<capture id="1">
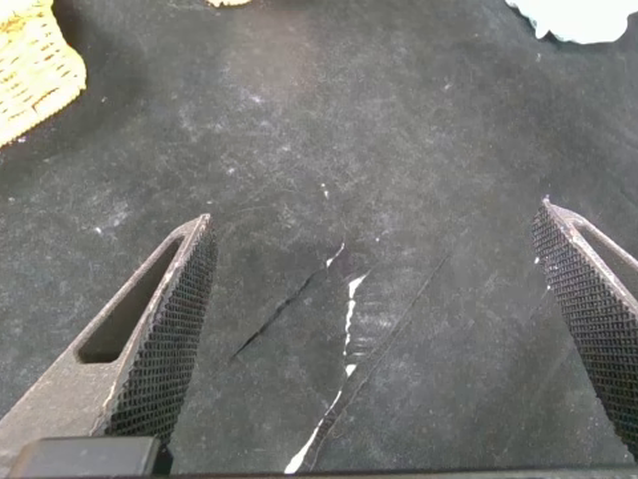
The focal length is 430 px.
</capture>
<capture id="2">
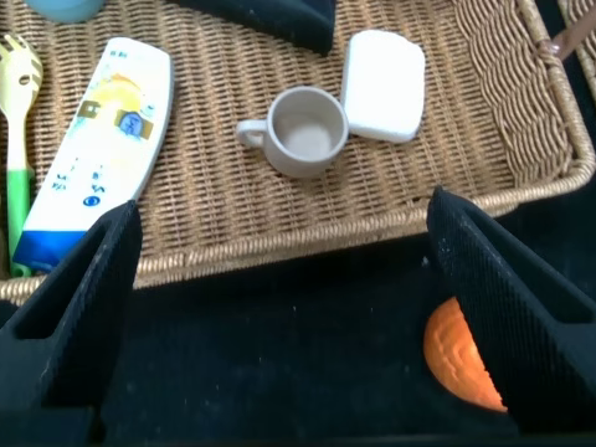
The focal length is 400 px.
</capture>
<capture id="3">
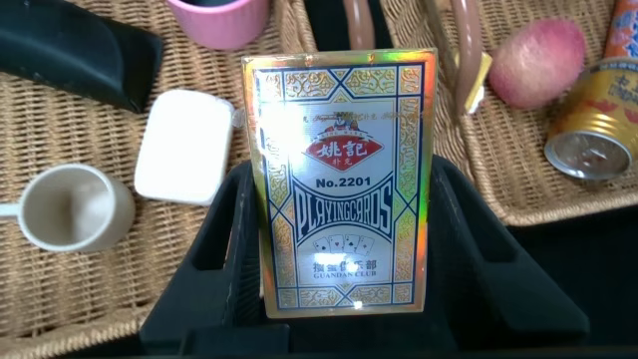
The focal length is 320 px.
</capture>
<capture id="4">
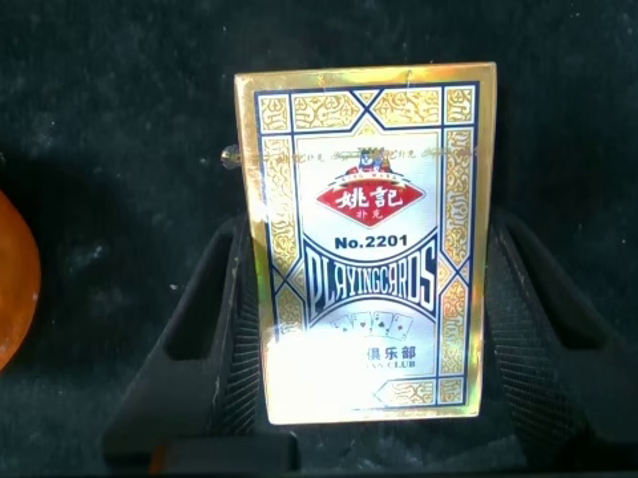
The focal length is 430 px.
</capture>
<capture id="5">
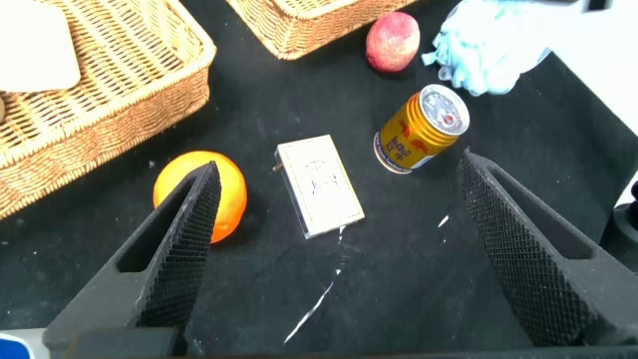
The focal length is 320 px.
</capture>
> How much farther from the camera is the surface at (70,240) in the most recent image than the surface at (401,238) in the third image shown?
14.2 cm
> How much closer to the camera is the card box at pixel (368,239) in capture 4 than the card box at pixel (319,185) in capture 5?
21.2 cm
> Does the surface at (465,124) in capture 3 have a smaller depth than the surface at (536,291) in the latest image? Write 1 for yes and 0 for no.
0
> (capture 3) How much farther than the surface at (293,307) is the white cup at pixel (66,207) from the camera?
11.3 cm
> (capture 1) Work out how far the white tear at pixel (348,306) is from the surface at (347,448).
7.0 cm
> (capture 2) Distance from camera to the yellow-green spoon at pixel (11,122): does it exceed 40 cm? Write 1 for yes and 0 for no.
0
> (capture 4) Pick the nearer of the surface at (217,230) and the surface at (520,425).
the surface at (520,425)
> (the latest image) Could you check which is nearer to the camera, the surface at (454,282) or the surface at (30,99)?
the surface at (30,99)
